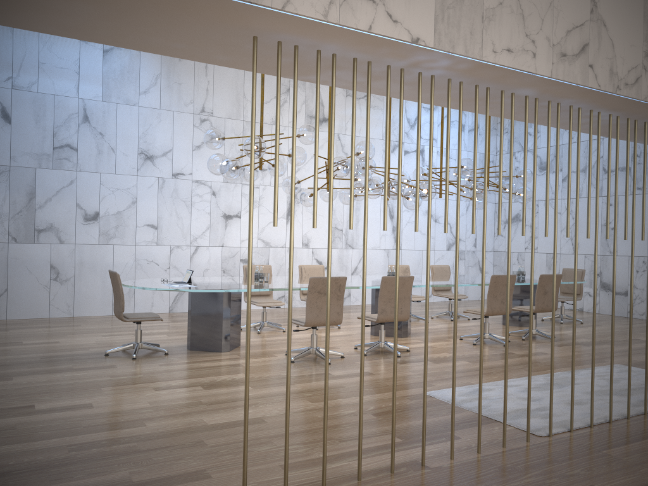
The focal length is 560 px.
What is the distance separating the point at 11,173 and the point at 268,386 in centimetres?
643

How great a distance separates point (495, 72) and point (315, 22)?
136 centimetres

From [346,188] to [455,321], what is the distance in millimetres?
4586

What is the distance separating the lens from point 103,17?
2840 mm

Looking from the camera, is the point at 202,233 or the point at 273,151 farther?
the point at 273,151

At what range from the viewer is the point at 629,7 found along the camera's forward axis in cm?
407

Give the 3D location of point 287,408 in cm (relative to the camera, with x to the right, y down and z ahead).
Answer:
(-20, 90, 304)

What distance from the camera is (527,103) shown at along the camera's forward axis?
394 centimetres

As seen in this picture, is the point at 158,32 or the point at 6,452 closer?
the point at 158,32

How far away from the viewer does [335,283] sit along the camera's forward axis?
6.47 meters

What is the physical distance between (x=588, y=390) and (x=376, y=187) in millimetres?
3704

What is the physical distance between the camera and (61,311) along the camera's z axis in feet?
31.2

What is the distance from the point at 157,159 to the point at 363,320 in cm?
798

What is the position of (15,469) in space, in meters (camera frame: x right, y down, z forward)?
(-1.83, 1.34, 3.32)

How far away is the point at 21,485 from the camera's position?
311cm

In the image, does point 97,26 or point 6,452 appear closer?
point 97,26

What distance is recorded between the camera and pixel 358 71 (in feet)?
11.9

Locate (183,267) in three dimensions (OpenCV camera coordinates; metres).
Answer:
(-2.64, 0.46, 10.54)

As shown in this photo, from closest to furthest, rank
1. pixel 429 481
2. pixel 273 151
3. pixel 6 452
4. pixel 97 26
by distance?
pixel 97 26, pixel 429 481, pixel 6 452, pixel 273 151

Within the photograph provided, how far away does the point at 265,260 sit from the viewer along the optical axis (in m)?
11.4

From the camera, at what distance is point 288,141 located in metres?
11.6

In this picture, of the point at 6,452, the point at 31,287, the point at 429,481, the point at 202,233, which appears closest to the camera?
the point at 429,481

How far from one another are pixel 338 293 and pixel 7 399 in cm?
345
